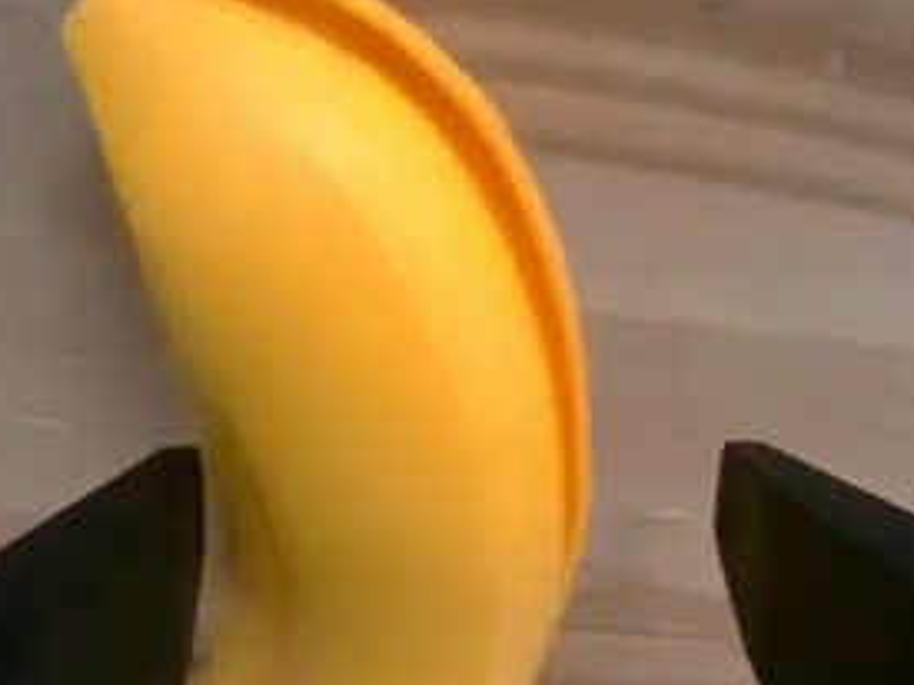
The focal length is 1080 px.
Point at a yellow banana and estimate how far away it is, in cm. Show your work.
Location: (353, 437)
Opposite edges: (194, 402), (578, 339)
Size in the image = √((578 − 194)² + (402 − 339)²) = 389 px
Real size ≈ 3.7 cm
Distance = focal length × real size ÷ size in the image = 1080 × 3.7 ÷ 389 = 10.3 cm
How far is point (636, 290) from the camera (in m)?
0.115
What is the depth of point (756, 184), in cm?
10.9
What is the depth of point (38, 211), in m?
0.111
